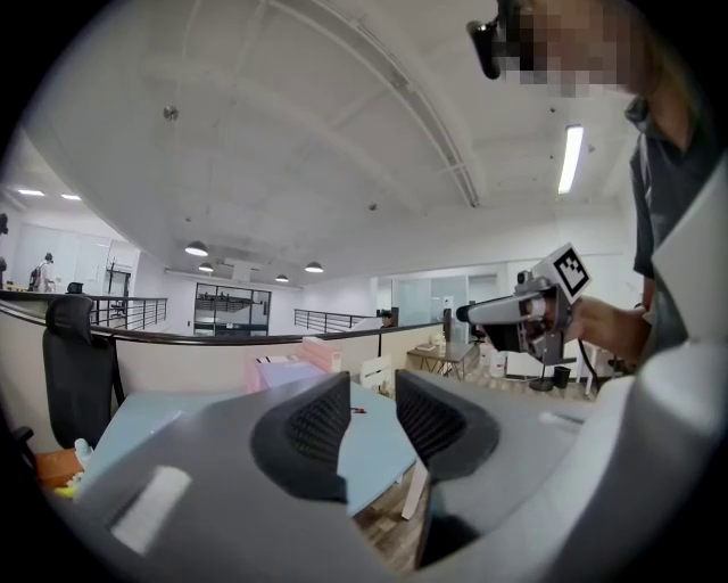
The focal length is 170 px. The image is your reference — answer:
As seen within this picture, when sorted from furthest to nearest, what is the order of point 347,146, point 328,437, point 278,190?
point 278,190 > point 347,146 > point 328,437

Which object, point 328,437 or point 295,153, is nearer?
point 328,437

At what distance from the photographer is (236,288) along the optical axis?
18.882ft

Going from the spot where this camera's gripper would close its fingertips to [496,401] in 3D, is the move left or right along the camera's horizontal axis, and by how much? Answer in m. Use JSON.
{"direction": "right", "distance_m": 0.044}

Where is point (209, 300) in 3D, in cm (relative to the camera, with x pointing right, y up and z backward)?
(-576.0, -42.9, -501.4)

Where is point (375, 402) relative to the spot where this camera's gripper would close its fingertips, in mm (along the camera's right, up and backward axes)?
(44, -525, -659)

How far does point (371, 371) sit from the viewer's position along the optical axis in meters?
1.22

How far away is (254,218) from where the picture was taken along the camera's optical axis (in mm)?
3870

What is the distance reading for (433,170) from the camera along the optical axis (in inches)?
100.07

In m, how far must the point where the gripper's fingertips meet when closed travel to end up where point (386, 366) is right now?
1.40

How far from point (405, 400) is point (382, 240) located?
4.72 m

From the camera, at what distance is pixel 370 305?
5.29 m

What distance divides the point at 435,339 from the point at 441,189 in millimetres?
2911

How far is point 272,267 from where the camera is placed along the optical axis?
646.5 centimetres

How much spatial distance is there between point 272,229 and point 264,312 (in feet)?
11.40

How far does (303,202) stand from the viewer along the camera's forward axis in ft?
11.74

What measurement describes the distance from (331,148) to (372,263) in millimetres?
3075

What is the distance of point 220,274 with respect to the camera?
17.105 feet

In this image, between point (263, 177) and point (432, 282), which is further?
point (432, 282)

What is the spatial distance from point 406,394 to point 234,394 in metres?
0.98

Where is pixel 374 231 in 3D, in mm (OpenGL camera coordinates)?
(262, 1638, -4770)

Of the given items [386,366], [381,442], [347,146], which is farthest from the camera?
[347,146]

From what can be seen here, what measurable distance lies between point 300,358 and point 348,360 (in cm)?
65.4

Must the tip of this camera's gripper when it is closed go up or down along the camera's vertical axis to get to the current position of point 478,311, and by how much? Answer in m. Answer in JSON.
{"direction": "up", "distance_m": 0.024}

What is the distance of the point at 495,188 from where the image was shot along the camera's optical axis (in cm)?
257.2

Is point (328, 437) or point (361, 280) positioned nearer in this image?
point (328, 437)

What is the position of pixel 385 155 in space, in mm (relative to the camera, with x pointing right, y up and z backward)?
(313, 2158, -2347)
